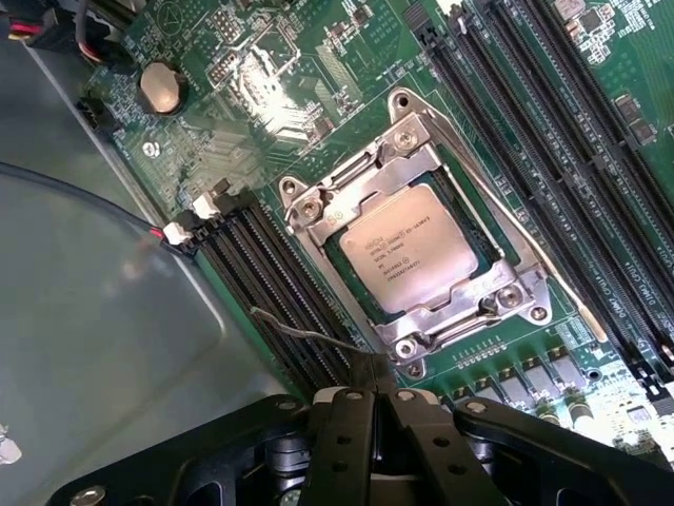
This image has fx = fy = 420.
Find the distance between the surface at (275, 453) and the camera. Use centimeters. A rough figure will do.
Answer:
10 centimeters.
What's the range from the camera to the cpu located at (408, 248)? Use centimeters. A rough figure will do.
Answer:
16 centimeters.
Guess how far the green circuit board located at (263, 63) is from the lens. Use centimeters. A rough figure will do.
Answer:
16 centimeters.
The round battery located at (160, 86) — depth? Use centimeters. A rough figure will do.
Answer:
18 centimeters.
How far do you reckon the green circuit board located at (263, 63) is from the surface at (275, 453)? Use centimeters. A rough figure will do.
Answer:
14 centimeters.
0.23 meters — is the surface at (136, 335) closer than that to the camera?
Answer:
Yes.
